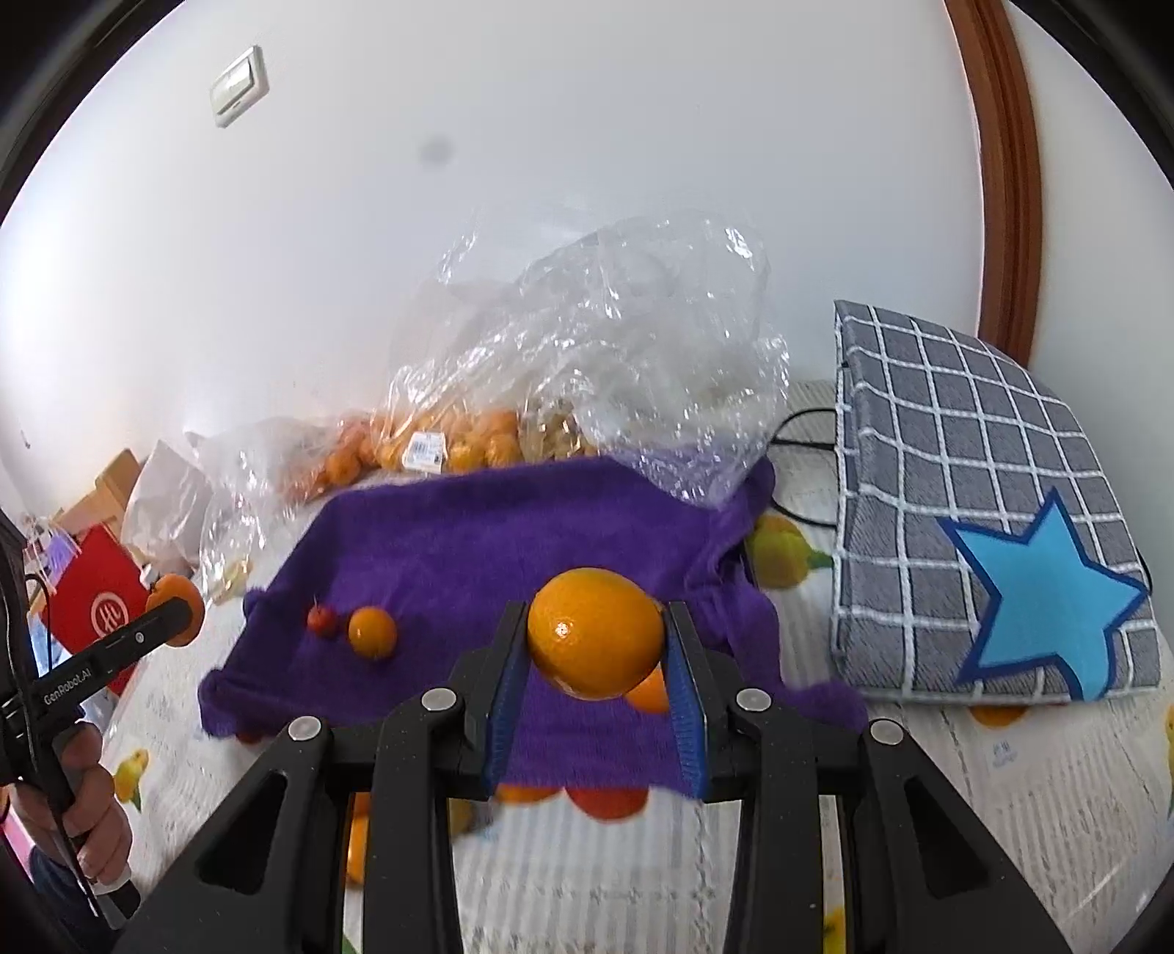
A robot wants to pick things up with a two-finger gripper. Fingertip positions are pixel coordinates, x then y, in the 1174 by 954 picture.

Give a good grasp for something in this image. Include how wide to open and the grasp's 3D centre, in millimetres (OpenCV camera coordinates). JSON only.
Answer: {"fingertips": [[353, 672], [412, 616]], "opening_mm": 54, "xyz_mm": [-132, 91, 249]}

